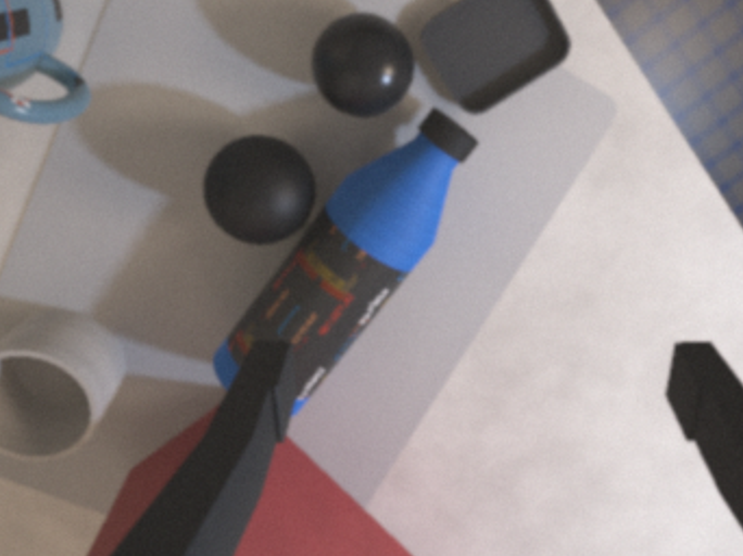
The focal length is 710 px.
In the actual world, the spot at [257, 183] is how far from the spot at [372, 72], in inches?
3.0
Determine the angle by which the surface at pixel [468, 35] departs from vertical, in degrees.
90
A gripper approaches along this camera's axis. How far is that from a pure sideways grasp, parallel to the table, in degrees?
67
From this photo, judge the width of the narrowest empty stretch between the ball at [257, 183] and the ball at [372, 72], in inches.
1.1
